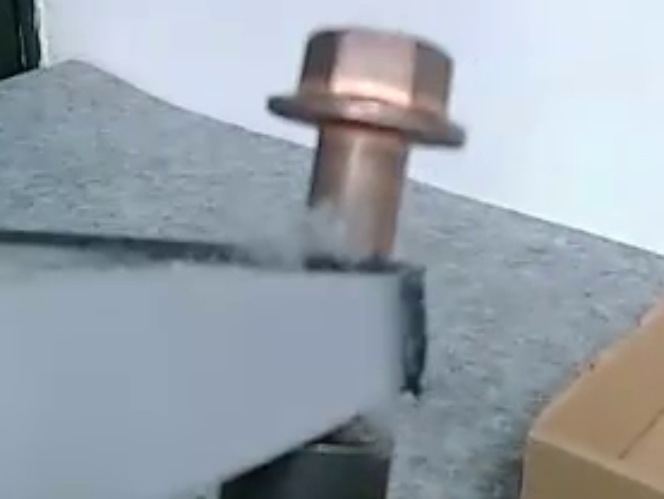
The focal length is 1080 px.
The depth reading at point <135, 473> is 7.4 cm.
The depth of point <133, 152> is 60.3 cm.
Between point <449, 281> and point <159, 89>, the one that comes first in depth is point <449, 281>.
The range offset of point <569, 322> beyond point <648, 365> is 8.4 cm.
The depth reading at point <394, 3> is 55.9 cm.
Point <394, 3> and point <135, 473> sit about 50.7 cm from each other.
